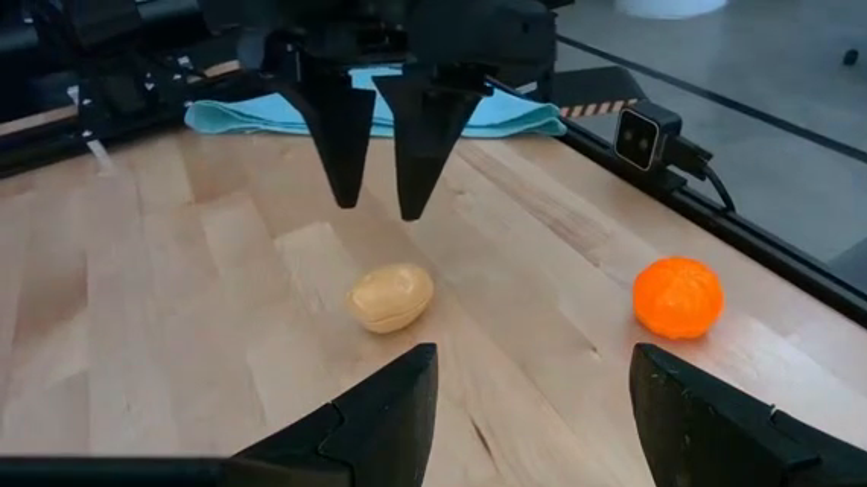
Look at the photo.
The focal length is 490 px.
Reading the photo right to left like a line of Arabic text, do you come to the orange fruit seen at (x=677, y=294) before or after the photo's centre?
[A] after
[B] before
[B]
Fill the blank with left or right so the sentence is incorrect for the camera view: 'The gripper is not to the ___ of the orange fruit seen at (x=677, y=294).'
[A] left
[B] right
[A]
